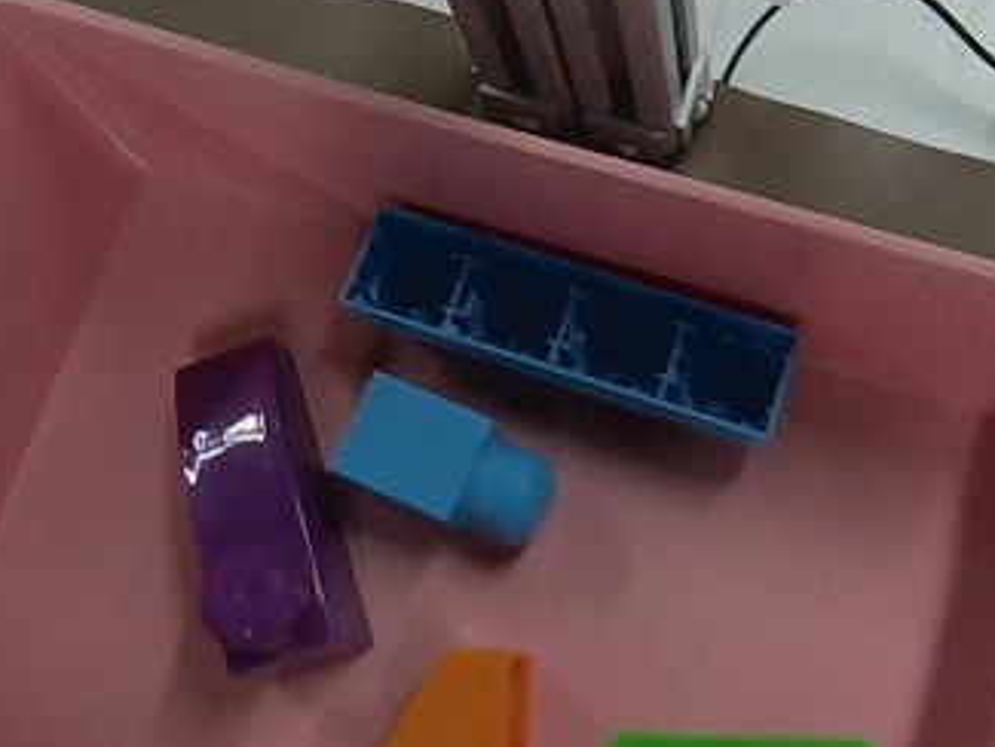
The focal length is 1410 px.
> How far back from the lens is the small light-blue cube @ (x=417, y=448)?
395 millimetres.
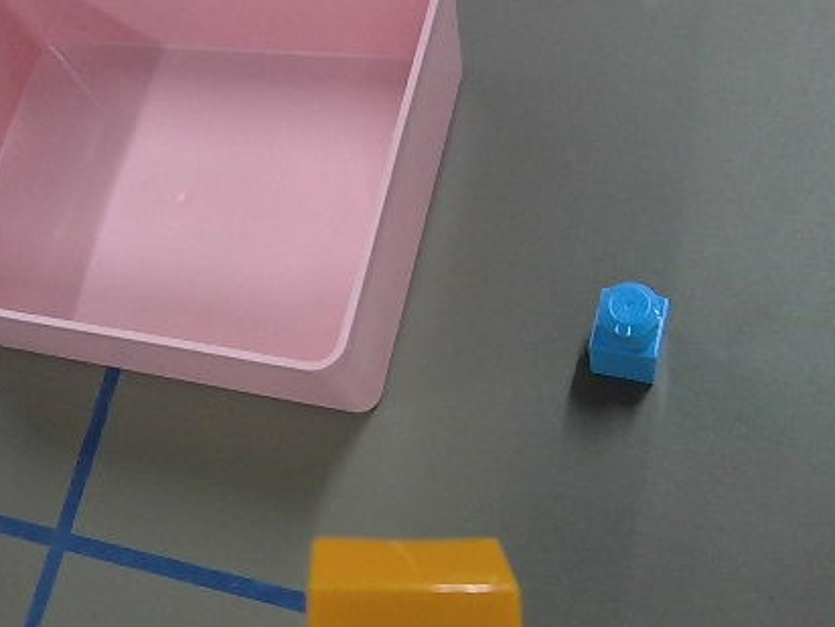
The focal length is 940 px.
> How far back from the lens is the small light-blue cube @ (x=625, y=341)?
431 millimetres.
